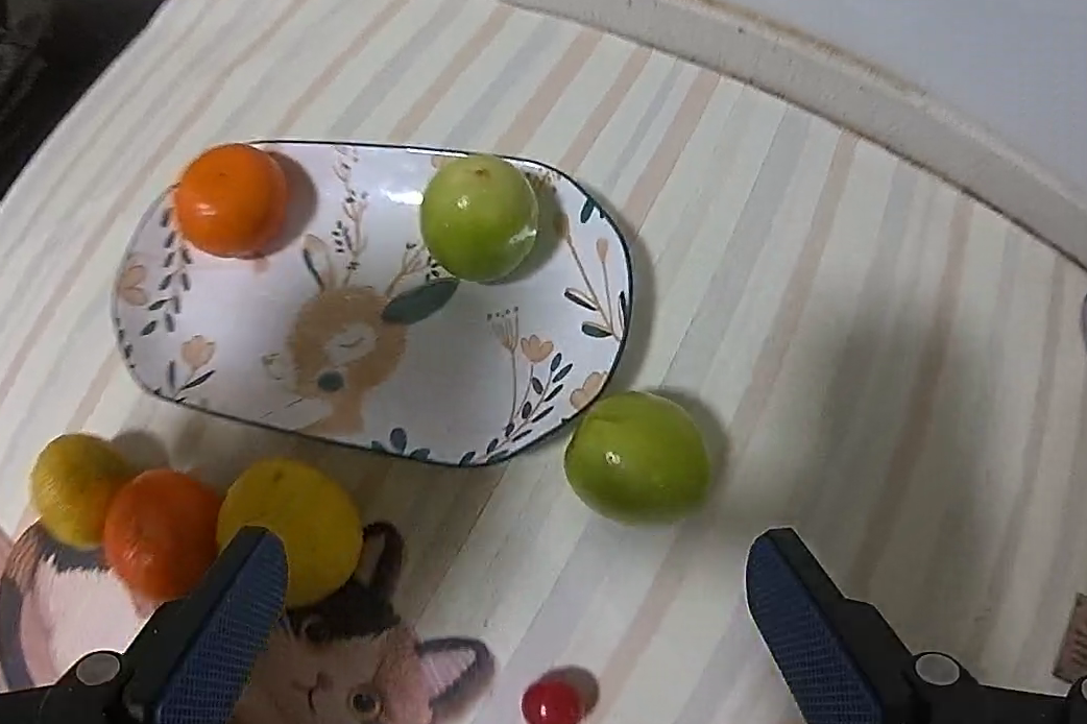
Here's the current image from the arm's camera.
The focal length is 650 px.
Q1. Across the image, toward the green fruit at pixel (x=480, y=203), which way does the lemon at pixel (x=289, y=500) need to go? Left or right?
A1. right

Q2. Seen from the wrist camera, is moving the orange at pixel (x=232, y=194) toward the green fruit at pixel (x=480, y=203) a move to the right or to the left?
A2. right

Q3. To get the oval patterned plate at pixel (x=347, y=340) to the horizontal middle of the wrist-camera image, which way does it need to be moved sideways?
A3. right

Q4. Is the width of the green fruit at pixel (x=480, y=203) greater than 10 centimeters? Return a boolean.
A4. false

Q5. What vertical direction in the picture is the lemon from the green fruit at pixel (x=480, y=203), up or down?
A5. down

